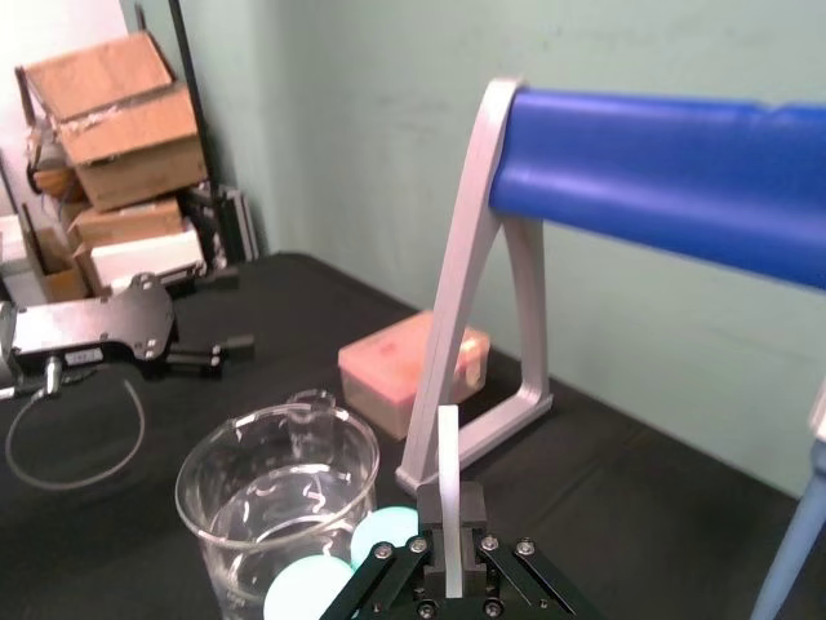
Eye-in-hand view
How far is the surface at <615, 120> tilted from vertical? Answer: 17 degrees.
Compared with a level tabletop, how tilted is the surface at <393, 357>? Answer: 2 degrees.
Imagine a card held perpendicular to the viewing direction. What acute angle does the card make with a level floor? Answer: 63 degrees.
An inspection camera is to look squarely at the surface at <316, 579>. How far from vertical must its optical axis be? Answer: 2 degrees.
